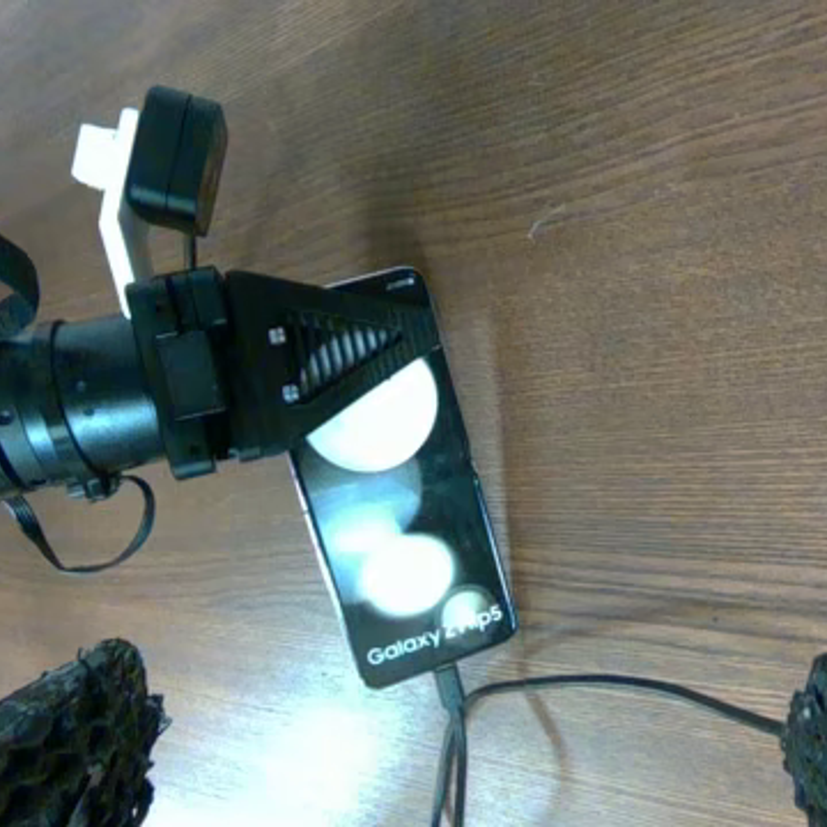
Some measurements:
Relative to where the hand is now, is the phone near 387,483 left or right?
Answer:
Left.
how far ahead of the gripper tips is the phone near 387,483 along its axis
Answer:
Roughly 190 mm.
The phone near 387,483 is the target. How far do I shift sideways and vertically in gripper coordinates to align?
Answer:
39 mm left, 80 mm down.
